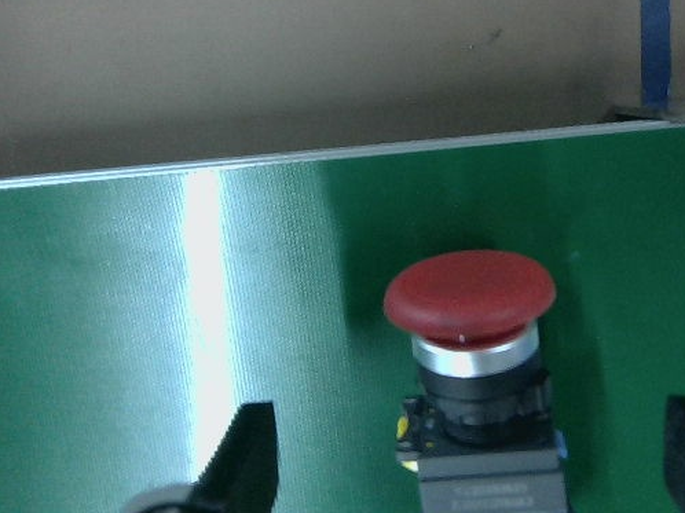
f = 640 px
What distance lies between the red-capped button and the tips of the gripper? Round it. Approximately 4 cm.
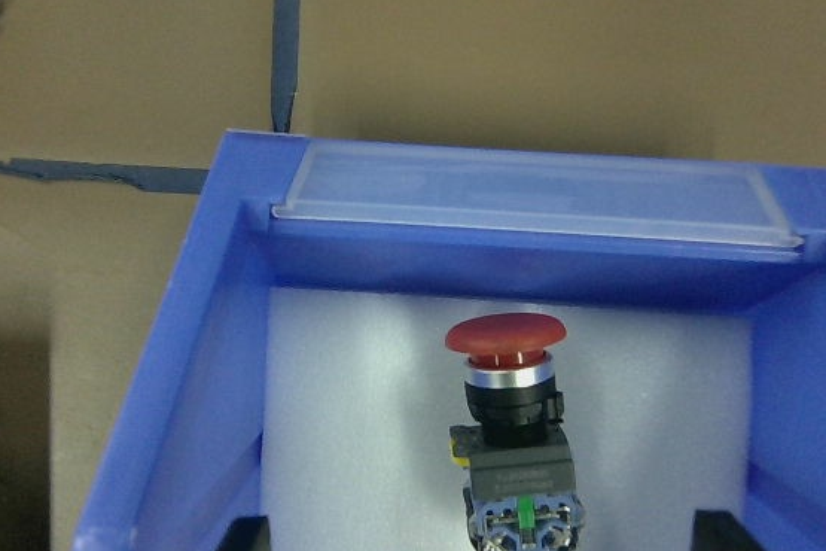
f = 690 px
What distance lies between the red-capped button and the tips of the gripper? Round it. Approximately 7 cm.
